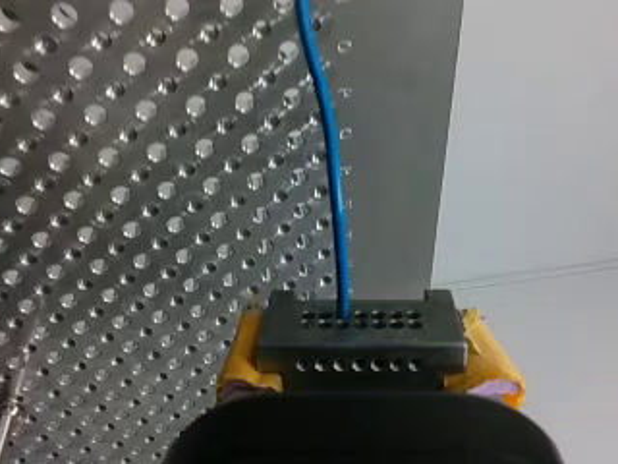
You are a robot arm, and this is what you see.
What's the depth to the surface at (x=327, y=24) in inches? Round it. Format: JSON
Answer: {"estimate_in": 9}
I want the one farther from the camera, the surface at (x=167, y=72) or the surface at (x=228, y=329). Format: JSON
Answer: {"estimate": "surface at (x=228, y=329)"}
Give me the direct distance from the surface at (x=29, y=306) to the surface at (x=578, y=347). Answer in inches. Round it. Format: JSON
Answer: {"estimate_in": 42}
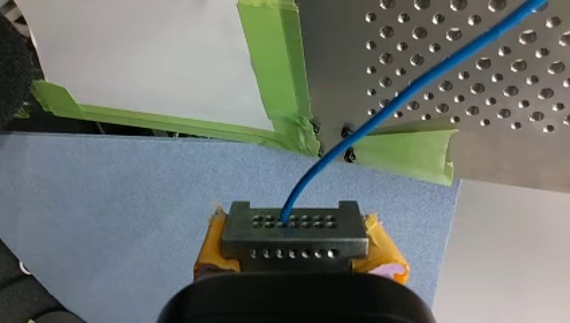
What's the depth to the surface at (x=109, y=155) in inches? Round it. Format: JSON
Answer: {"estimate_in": 18}
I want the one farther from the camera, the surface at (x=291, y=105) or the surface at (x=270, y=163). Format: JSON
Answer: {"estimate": "surface at (x=270, y=163)"}
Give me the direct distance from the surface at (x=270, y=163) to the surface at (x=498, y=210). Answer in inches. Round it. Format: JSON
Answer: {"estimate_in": 12}
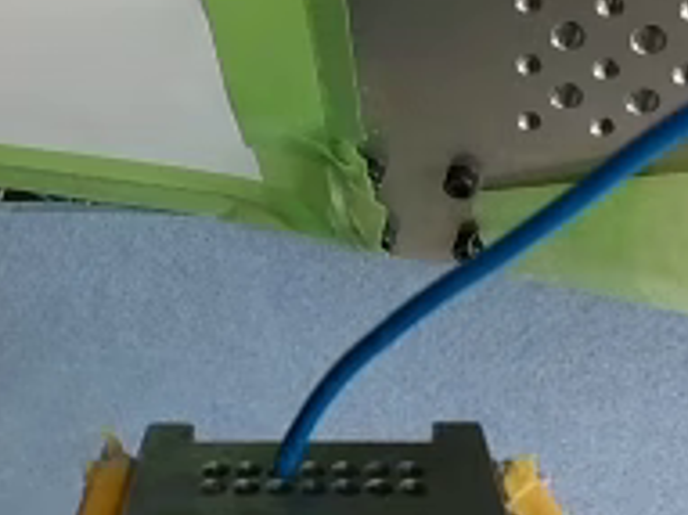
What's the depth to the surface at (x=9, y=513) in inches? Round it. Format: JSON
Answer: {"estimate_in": 22}
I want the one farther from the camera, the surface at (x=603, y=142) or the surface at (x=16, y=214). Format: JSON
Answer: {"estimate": "surface at (x=16, y=214)"}
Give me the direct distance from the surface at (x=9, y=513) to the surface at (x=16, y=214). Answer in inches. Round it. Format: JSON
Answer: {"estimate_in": 8}
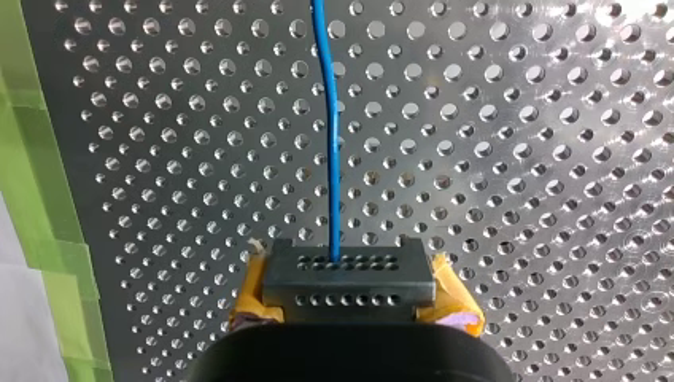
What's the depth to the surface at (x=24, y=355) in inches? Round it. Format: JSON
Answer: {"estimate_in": 15}
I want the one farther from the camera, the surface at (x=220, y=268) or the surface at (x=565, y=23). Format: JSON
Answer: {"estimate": "surface at (x=220, y=268)"}
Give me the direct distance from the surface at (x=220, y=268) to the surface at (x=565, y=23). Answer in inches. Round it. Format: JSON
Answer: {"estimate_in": 10}
